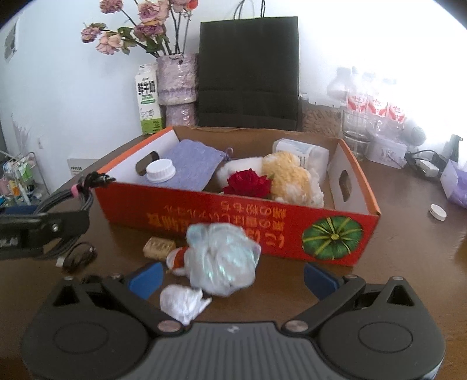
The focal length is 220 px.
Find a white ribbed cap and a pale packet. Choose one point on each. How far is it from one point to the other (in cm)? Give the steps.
White ribbed cap: pixel (160, 170), depth ≈ 27.3 cm
Pale packet: pixel (301, 150), depth ≈ 30.4 cm
Gap across the image ≈ 20.0 cm
Depth gap = 30.4 − 27.3 = 3.1 cm
Distance = √(gap across the image² + depth gap²) = √(20.0² + 3.1²) = 20.2 cm
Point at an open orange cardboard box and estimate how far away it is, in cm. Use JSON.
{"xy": [262, 233], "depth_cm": 20.6}
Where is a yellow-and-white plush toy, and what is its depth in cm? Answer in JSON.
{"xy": [289, 178], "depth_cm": 25.4}
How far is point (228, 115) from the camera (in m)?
0.519
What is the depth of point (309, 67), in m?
0.475
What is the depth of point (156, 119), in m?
0.606
